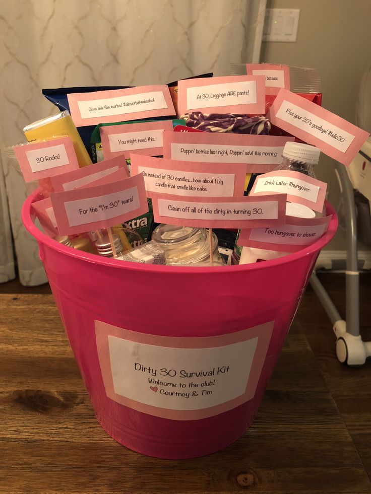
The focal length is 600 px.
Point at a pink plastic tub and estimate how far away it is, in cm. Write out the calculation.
Pixel: (176, 340)
Opposite edges: (65, 327), (279, 352)
Size in pixels = √((279 − 65)² + (352 − 327)²) = 215 px
Physical size ≈ 20.2 cm
Distance = focal length × physical size ÷ size in pixels = 600 × 20.2 ÷ 215 = 56.4 cm
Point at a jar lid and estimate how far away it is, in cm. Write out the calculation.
Pixel: (172, 233)
Opposite edges: (152, 235), (201, 228)
Size in pixels = √((201 − 152)² + (235 − 228)²) = 49 px
Physical size ≈ 5.8 cm
Distance = focal length × physical size ÷ size in pixels = 600 × 5.8 ÷ 49 = 71.0 cm
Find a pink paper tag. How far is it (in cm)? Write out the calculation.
Pixel: (175, 369)
Opposite edges: (101, 370), (261, 369)
Size in pixels = √((261 − 101)² + (370 − 369)²) = 160 px
Physical size ≈ 15.2 cm
Distance = focal length × physical size ÷ size in pixels = 600 × 15.2 ÷ 160 = 57.0 cm
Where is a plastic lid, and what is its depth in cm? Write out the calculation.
Pixel: (301, 152)
Opposite edges: (283, 149), (319, 156)
Size in pixels = √((319 − 283)² + (156 − 149)²) = 37 px
Physical size ≈ 3.7 cm
Distance = focal length × physical size ÷ size in pixels = 600 × 3.7 ÷ 37 = 60.0 cm
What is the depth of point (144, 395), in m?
0.577
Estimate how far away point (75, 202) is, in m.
0.545
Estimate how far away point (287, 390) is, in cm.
68.9
